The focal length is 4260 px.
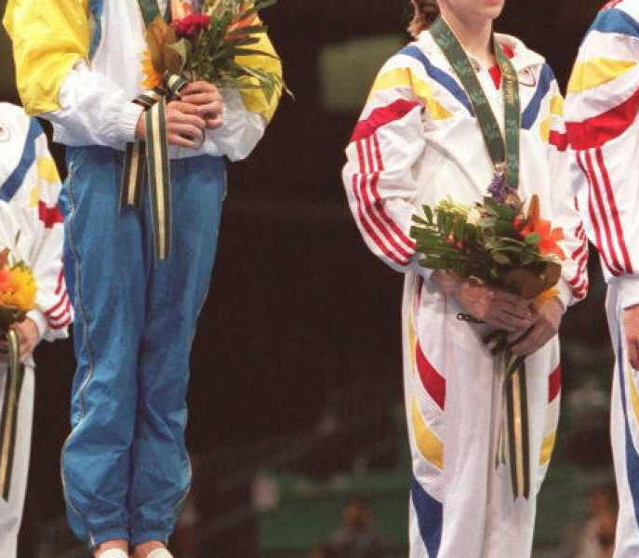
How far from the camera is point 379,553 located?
26.6 m

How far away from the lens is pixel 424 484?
33.1 feet

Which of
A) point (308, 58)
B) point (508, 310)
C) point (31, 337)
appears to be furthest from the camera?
point (308, 58)

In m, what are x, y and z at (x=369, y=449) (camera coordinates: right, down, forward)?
(0.39, 1.31, 32.85)

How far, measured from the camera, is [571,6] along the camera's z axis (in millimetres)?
30607

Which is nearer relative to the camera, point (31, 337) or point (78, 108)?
point (78, 108)

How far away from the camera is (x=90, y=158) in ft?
34.6

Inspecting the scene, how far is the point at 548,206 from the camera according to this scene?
10.5 metres

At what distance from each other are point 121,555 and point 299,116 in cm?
2504

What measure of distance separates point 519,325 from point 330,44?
79.0ft

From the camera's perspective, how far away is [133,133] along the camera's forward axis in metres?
10.3

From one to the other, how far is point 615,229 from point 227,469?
969 inches

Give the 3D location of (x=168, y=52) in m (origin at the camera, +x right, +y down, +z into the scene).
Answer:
(-0.37, -0.55, 10.39)

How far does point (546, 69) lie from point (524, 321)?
0.92 meters

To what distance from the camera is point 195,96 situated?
10.4m

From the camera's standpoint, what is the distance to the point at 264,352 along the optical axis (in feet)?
118

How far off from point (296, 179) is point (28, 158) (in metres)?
22.1

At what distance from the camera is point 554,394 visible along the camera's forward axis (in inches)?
409

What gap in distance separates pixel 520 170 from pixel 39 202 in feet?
9.36

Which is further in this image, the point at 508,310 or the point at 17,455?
the point at 17,455

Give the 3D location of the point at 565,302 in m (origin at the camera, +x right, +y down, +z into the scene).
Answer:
(0.59, 0.06, 10.26)

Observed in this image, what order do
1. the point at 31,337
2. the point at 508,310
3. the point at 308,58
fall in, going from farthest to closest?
the point at 308,58 → the point at 31,337 → the point at 508,310
